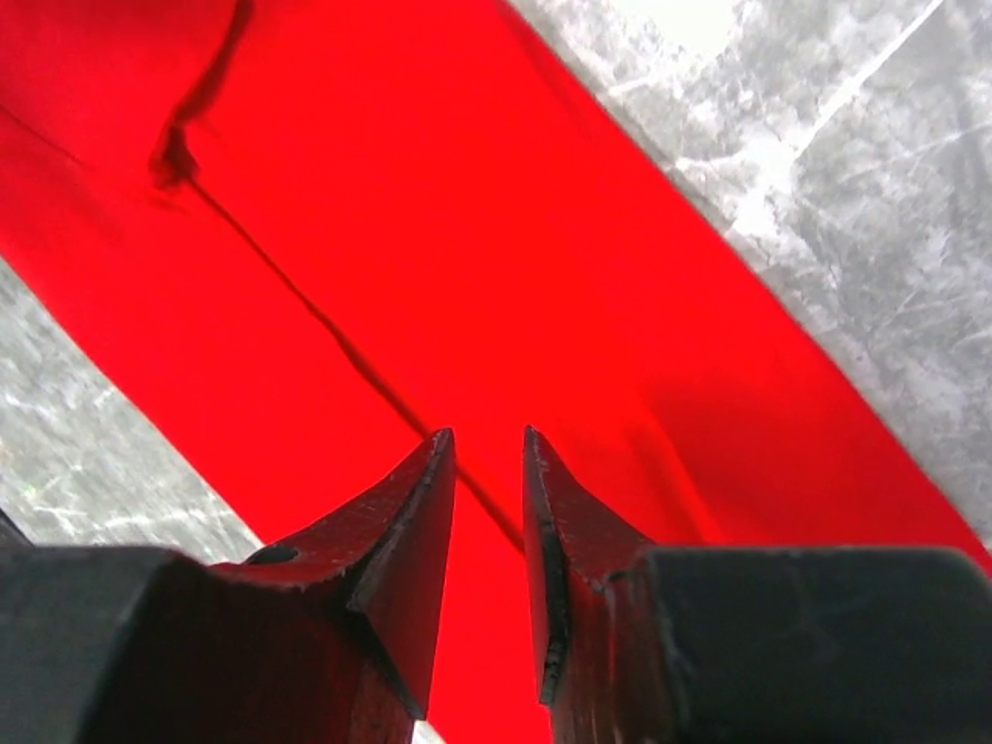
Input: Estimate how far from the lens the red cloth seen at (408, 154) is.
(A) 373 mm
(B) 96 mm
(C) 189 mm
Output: (C) 189 mm
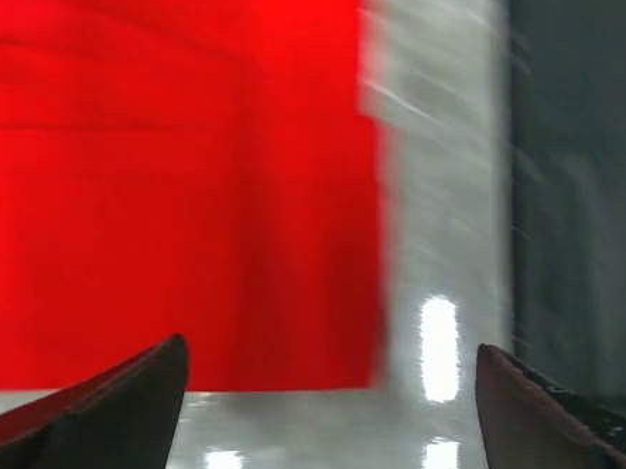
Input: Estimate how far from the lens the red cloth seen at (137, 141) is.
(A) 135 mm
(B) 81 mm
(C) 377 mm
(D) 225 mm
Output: (D) 225 mm
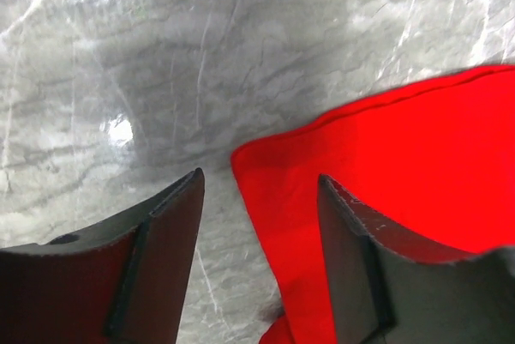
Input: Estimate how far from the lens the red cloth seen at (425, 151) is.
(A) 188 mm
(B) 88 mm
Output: (A) 188 mm
